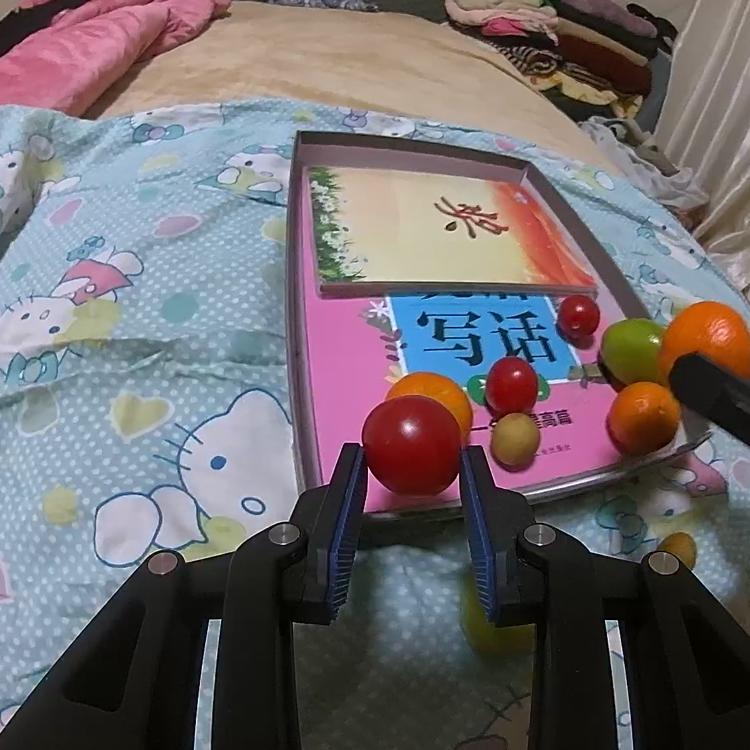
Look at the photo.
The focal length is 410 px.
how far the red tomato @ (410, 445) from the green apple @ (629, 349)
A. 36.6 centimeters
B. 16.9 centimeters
B
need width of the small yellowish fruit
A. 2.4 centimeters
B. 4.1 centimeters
A
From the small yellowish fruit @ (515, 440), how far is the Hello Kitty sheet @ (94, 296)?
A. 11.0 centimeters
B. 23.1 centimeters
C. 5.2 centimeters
B
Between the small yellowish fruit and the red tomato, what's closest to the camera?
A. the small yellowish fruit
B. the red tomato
B
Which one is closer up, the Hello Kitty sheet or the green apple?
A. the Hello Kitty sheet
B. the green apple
A
